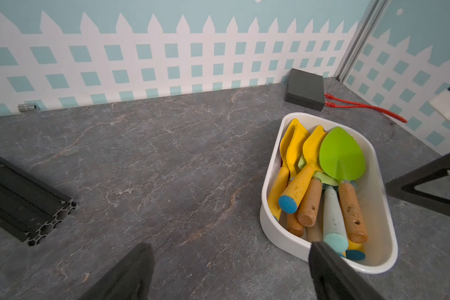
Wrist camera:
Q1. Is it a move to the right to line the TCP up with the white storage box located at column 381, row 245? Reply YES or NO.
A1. YES

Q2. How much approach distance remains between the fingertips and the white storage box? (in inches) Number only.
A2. 3.5

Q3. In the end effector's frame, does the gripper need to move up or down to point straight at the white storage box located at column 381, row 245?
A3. down

